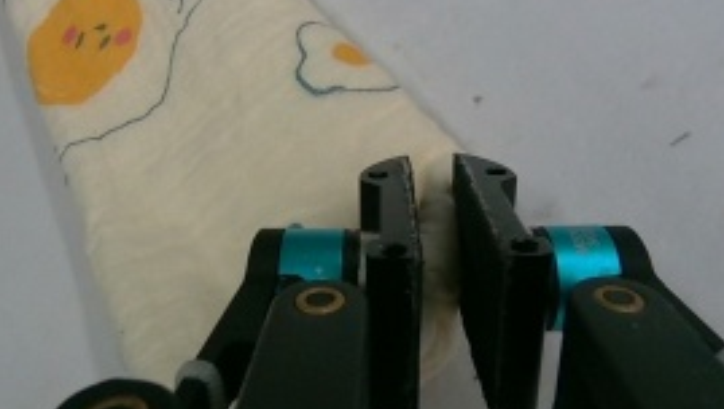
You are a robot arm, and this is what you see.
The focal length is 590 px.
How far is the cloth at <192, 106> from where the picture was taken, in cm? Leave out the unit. 14.6
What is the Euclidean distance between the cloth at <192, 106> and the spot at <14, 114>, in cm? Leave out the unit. 7.2
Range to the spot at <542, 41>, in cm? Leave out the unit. 13.7
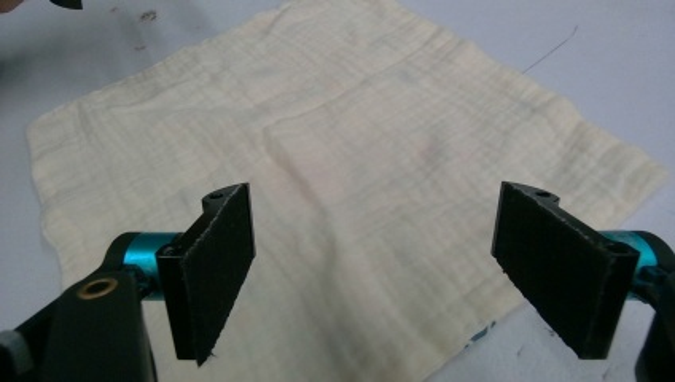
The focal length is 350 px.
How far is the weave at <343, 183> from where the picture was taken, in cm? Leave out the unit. 18.8
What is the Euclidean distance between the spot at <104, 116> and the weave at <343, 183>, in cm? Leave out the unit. 19.5
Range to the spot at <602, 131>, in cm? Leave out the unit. 18.2
